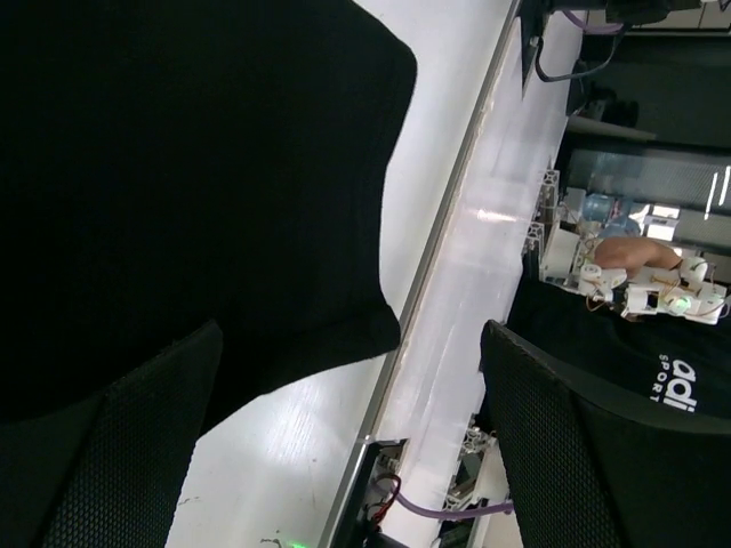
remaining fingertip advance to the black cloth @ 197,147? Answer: Around 3.2 centimetres
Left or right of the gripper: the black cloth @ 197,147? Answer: Left
